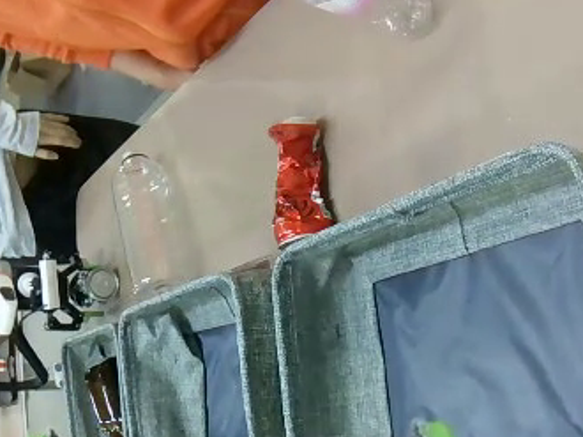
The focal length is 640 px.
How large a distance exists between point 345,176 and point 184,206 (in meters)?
0.33

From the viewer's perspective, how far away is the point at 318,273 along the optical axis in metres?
0.55

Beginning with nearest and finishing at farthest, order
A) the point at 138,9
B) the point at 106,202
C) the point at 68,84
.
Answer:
the point at 138,9 < the point at 106,202 < the point at 68,84

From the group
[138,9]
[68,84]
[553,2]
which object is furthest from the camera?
[68,84]

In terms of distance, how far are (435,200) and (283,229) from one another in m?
0.21

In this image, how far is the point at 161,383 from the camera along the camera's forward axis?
79.7 cm

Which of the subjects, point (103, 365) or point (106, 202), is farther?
point (106, 202)

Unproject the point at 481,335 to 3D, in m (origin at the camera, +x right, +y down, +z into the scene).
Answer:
(0.141, 0.083, 0.447)

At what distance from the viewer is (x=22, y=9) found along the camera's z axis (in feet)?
2.27

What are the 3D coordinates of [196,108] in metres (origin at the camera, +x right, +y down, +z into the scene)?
(-0.127, -0.151, 0.852)

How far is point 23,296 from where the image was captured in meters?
0.92

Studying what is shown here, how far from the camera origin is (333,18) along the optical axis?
62.7cm

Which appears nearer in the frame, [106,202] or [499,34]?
[499,34]

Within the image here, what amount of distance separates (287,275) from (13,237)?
0.85 metres

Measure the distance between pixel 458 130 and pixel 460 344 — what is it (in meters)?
0.17

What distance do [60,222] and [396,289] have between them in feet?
3.02

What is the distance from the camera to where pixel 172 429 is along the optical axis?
79.1cm

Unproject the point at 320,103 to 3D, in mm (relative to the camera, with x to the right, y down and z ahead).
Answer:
(31, -117, 639)

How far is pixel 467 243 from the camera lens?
46.3cm

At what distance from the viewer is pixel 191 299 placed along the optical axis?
715mm

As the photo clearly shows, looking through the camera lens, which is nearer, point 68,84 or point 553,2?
point 553,2

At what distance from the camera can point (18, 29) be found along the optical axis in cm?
72.1

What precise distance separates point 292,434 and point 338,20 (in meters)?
0.40
